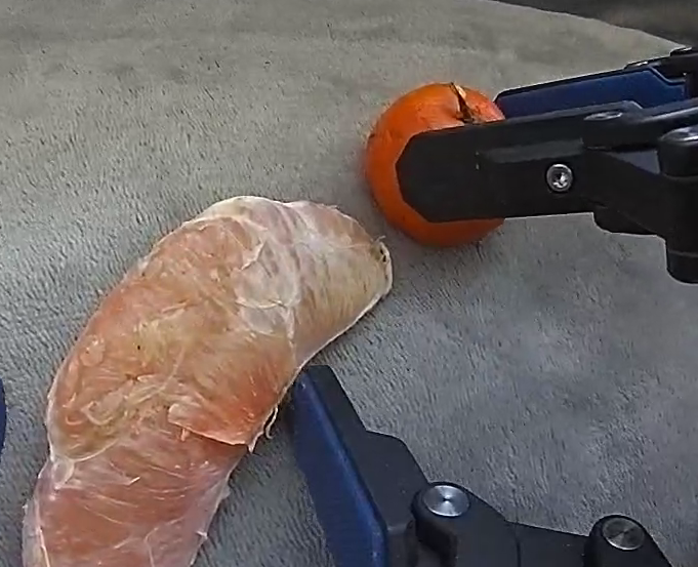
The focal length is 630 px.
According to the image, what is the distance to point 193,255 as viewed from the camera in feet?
0.363

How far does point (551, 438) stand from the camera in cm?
14.5

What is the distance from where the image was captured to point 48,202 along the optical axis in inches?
5.13

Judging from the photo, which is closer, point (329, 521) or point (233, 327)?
point (329, 521)

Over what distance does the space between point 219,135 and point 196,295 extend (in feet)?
0.207

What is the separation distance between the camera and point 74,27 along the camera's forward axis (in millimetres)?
161

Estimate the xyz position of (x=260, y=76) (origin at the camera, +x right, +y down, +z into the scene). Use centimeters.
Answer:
(-2.4, -5.9, 17.3)

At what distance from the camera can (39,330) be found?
116 millimetres

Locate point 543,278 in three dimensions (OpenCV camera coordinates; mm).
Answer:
(54, 0, 169)

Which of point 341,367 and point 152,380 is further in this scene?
point 341,367

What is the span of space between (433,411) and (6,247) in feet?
0.330

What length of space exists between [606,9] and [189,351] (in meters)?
0.291

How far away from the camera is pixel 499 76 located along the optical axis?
209mm

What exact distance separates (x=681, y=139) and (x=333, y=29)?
0.141 m

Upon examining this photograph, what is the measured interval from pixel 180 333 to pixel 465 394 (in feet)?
0.229

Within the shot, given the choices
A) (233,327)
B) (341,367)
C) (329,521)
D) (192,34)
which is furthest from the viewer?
(192,34)

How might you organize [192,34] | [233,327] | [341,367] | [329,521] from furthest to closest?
[192,34]
[341,367]
[233,327]
[329,521]

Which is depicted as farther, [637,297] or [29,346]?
[637,297]

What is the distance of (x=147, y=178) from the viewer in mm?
142

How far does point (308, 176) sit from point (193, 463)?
8.2cm

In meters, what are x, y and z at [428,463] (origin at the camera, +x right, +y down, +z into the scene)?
(0.019, 0.038, 0.131)

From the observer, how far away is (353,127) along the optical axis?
0.173 m

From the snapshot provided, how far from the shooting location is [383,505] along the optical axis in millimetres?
82
